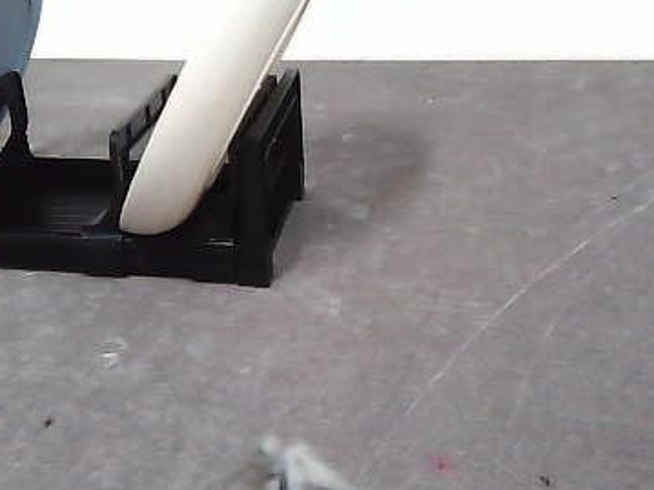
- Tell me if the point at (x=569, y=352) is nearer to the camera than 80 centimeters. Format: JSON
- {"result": true}
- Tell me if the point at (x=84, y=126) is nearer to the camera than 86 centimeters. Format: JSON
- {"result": true}
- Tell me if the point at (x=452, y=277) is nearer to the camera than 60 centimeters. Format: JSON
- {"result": true}
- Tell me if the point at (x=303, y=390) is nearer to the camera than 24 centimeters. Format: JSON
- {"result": false}
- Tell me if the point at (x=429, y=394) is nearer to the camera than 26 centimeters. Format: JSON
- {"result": false}
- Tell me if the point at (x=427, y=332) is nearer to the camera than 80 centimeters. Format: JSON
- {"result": true}
